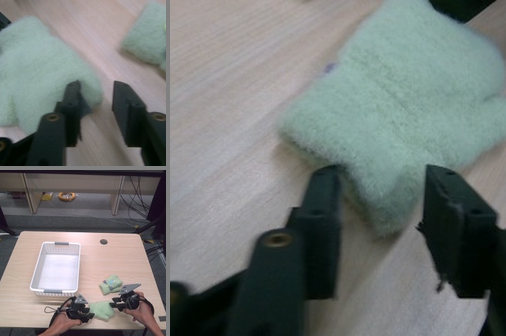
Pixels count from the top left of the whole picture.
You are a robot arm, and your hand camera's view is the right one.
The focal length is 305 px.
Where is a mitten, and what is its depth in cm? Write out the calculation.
Location: (405, 98)
Edge pixels: (345, 45), (461, 167)
Span in pixels = √((461 - 345)² + (167 - 45)²) = 168 px
Actual span ≈ 5.8 cm
Depth = focal length · actual span / span in pixels = 305 · 5.8 / 168 = 10.5 cm
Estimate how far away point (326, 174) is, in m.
0.09
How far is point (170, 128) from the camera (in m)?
0.11
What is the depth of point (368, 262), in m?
0.11
